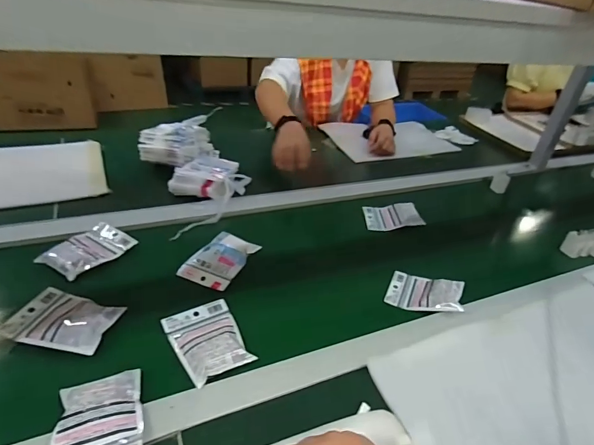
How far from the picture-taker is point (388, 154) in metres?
1.19

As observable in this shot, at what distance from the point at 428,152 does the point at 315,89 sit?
407 millimetres

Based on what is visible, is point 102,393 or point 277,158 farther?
point 277,158

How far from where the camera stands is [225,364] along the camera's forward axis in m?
0.54

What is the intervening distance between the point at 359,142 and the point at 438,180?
27.1cm

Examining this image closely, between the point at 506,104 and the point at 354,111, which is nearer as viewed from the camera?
the point at 354,111

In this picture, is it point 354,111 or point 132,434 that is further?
point 354,111

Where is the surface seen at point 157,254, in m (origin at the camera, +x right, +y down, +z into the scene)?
(-0.272, 0.064, 0.798)

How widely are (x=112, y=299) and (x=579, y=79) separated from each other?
127.5 centimetres

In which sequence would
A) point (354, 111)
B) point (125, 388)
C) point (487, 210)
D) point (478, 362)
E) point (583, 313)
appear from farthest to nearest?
point (354, 111) → point (487, 210) → point (583, 313) → point (478, 362) → point (125, 388)

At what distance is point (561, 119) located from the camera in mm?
1115

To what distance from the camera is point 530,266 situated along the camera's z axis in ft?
3.12

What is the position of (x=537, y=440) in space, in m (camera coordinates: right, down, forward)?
(0.348, 0.315, 0.520)

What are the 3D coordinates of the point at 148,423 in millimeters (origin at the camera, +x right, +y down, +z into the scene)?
(-178, 243, 477)

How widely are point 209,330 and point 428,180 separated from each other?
0.82 m

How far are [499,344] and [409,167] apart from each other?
70.3 centimetres

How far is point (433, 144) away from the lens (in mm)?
1241

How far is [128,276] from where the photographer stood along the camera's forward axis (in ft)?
2.47

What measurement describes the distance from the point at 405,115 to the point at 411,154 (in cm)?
79.3

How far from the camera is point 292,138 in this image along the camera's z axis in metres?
0.91

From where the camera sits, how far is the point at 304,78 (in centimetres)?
124.1

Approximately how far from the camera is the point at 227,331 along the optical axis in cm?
58.8

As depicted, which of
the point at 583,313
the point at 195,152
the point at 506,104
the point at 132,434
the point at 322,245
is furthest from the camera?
the point at 506,104
